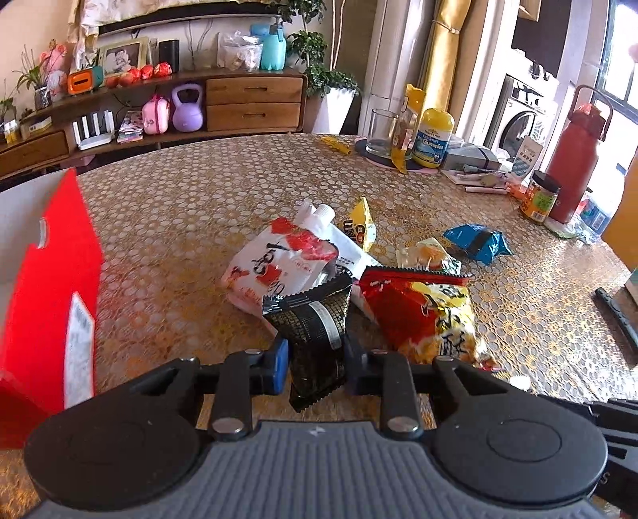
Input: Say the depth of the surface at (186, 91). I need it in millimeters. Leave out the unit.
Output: 1256
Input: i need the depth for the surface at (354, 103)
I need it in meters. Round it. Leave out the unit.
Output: 1.64
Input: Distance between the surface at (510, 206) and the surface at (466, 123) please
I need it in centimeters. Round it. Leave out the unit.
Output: 126
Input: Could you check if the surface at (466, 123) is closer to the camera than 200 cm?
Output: yes
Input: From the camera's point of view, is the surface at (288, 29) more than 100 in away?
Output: no
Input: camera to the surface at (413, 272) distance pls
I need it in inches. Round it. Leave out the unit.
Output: 8
